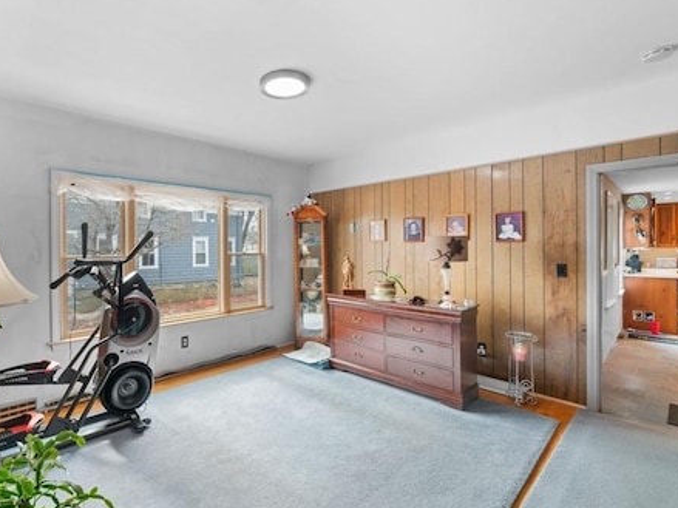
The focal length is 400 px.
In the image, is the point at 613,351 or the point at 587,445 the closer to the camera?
the point at 587,445

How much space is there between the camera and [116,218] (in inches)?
139

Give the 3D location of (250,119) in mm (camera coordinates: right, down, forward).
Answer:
(-844, -1239, 3633)

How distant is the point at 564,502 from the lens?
2.23 meters

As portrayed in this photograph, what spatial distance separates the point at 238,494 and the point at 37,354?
7.14ft

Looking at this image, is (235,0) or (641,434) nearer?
(235,0)

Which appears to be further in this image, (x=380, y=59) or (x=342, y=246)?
(x=342, y=246)

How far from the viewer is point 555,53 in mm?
2782

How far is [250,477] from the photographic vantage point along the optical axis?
222 centimetres

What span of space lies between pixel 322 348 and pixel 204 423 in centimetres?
218

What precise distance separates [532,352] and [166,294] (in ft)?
11.8

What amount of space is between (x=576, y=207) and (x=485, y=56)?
1620 millimetres

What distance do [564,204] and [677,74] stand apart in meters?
1.07

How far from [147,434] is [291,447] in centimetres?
105

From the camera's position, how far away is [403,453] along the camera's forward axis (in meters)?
2.63

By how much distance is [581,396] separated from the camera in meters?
3.63

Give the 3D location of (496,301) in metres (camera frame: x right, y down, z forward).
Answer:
(1.46, 0.47, 4.07)

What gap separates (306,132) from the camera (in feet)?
13.5

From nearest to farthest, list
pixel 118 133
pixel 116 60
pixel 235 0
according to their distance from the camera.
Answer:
1. pixel 235 0
2. pixel 116 60
3. pixel 118 133

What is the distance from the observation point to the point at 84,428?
101 inches

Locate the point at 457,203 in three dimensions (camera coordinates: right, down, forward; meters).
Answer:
(1.15, -0.50, 4.26)

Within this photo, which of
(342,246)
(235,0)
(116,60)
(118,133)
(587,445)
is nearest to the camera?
(235,0)

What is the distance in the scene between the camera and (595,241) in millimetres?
3570
